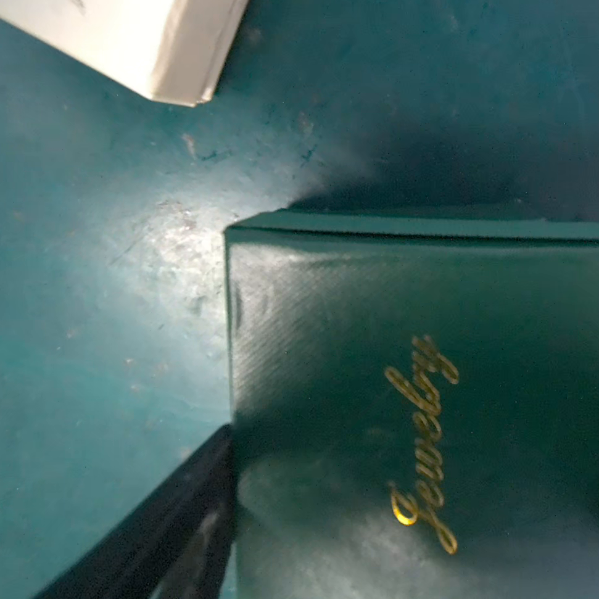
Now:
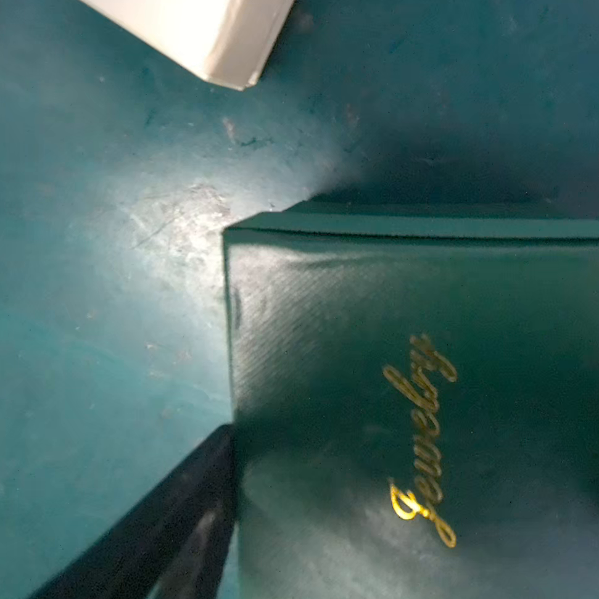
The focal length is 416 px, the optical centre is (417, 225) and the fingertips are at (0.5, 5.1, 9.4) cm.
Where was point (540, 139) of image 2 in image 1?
[492, 132]
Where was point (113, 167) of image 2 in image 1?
[82, 190]
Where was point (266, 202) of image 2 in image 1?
[230, 213]
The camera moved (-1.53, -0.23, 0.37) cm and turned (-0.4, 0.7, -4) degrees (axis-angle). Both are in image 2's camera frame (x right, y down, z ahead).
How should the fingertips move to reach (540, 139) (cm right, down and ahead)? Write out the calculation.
In image 1: (492, 132)
Lens distortion: small
With the camera's turn undone = (492, 132) rotated by (0.4, -0.7, 4) degrees = (493, 134)
Disparity in x = 493 − 540 = -47 px
Pixels from centre = 493 − 417 = 76 px
Depth = (focal length × move right − pixels from centre × move ahead) / disparity = (416 × (-1.53) − 76 × 0.37) / (-47) = (-636.48 − 28.12) / (-47) = -664.6 / (-47) = 14.1 cm
Right of the camera ≈ 4.2 cm
Down from the camera ≈ -2.7 cm
Offset = (right, down, depth) − fingertips = (4.2, -2.7, 14.1) − (0.5, 5.1, 9.4) = (3.7, -7.8, 4.7) cm
Is that point where the fingertips would close? no
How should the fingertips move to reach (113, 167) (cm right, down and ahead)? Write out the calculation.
In image 1: (82, 190)
Lens distortion: small
With the camera's turn undone = (82, 190) rotated by (0.4, -0.7, 4) degrees = (77, 163)
Disparity in x = 77 − 113 = -36 px
Pixels from centre = 77 − 417 = -340 px
Depth = (focal length × move right − pixels from centre × move ahead) / disparity = (416 × (-1.53) − (-340) × 0.37) / (-36) = (-636.48 − (-125.8)) / (-36) = -510.68 / (-36) = 14.2 cm
Right of the camera ≈ -10.4 cm
Down from the camera ≈ -1.8 cm
Offset = (right, down, depth) − fingertips = (-10.4, -1.8, 14.2) − (0.5, 5.1, 9.4) = (-10.9, -6.9, 4.8) cm
Is that point where the fingertips would close? no
